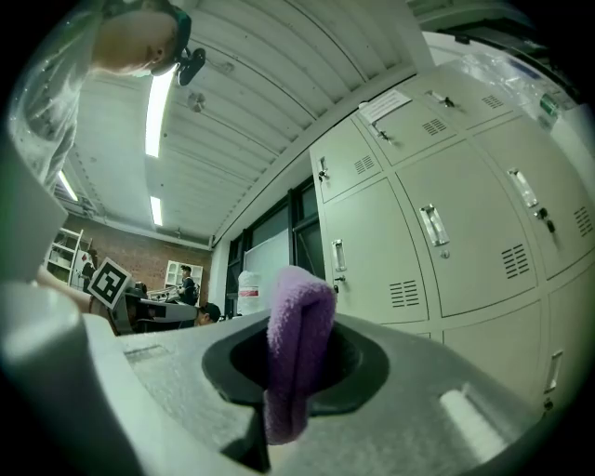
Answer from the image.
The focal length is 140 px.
which is deeper the point at (216, 175) or the point at (409, 282)
Answer: point at (216, 175)
Please estimate how far the point at (169, 218) lies from the point at (202, 258). I need it in m. Round it.
Answer: 1.6
How far is the point at (228, 289) from the point at (341, 239)? I need it in m. Round it.
Answer: 3.9
Looking at this photo, would you say the point at (341, 239) is nearer to the camera than the point at (374, 258)?
Answer: no
Give the depth of the point at (169, 218) relative to the camera. I need it in m. Round it.
Answer: 3.0
